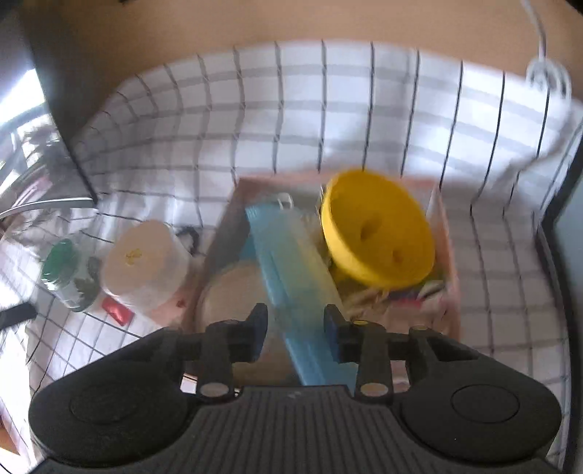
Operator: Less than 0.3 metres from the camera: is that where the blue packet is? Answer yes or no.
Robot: Yes.
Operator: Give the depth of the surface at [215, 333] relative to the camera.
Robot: 0.081 metres.
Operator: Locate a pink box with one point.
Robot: [446, 233]
